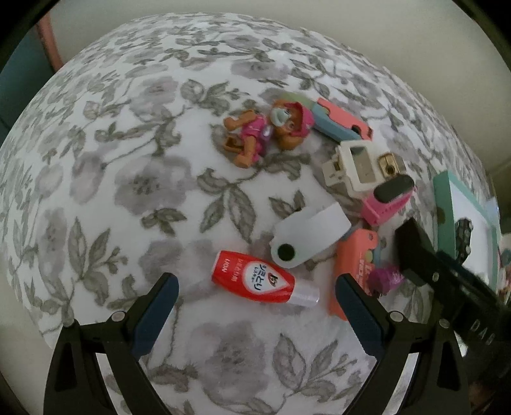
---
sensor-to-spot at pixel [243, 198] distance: 15.2 centimeters.
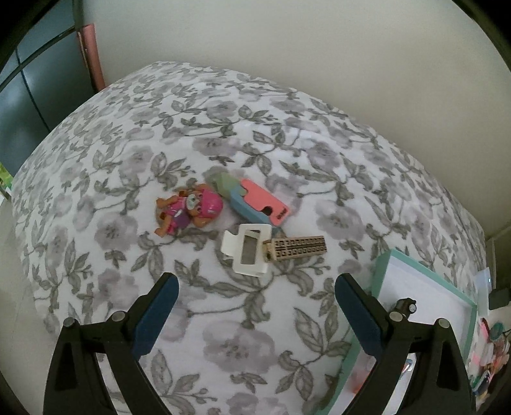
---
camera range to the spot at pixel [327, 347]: 16.5 centimeters.
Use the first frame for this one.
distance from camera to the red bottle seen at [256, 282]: 11.4 centimeters.
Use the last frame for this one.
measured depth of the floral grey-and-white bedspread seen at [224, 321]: 17.6 centimeters.
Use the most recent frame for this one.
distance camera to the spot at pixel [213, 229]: 22.7 centimeters.
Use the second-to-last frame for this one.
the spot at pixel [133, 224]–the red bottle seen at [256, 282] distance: 10.4 centimeters.
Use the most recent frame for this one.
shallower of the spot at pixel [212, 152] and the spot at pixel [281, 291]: The spot at pixel [281, 291].
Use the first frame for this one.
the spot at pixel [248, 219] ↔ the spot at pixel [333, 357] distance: 13.5 centimeters.
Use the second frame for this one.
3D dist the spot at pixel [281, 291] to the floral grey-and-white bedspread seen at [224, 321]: 6.8 centimeters.
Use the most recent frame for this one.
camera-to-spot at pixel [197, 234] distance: 22.1 centimeters.
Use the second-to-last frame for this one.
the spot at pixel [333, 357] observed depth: 11.8 centimeters.
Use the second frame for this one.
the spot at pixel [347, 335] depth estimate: 17.3 centimeters.
